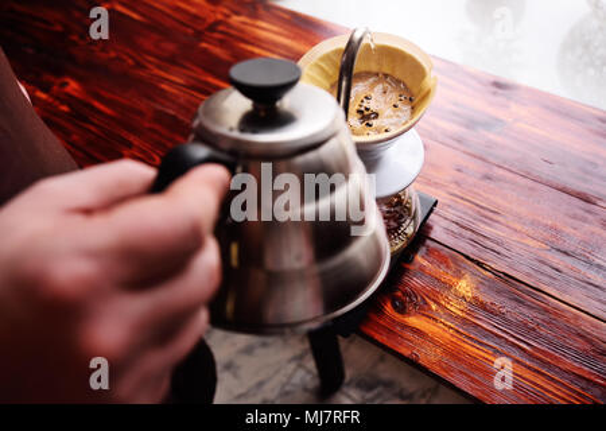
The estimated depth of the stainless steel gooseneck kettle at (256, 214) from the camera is 399 mm.
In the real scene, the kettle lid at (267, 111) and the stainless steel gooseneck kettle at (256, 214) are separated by 65 mm, point to point.
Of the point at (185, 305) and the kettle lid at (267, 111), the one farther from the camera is the kettle lid at (267, 111).
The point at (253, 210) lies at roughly 399 mm from the camera.
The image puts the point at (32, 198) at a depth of 350 mm.
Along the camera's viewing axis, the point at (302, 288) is 405 mm out.
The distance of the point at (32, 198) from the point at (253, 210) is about 127 mm.
